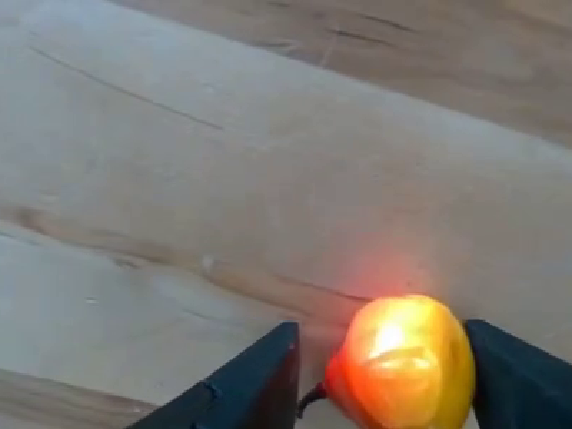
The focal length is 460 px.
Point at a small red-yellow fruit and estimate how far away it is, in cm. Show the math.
Pixel: (401, 369)
Opposite edges: (343, 340), (471, 404)
Size in pixels = √((471 - 343)² + (404 - 340)²) = 143 px
True size ≈ 2.6 cm
Distance from the camera = focal length × true size / size in pixels = 460 × 2.6 / 143 = 8.4 cm
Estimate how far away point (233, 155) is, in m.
0.090
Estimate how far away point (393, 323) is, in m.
0.083
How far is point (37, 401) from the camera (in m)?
0.112
